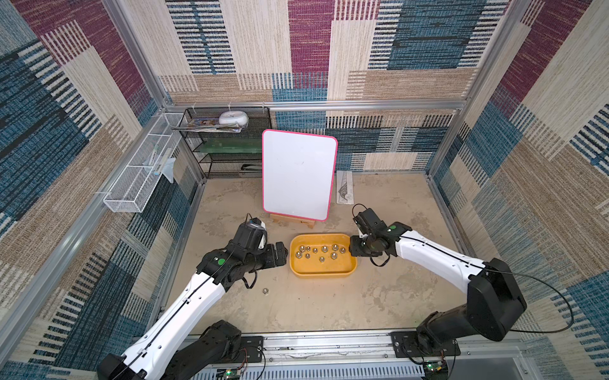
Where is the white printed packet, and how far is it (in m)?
(344, 177), 1.204 m
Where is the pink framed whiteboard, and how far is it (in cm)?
(297, 164), 90.8 cm
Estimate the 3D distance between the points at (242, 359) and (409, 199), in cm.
91.6
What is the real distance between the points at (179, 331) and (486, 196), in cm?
103.5
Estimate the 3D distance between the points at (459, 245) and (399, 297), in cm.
38.0
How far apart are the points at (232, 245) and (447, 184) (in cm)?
102.8
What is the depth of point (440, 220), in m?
1.062
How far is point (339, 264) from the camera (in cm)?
92.5
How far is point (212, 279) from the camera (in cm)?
48.7
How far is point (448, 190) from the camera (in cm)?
113.0
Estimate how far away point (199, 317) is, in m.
0.468
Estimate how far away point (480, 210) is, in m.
0.928
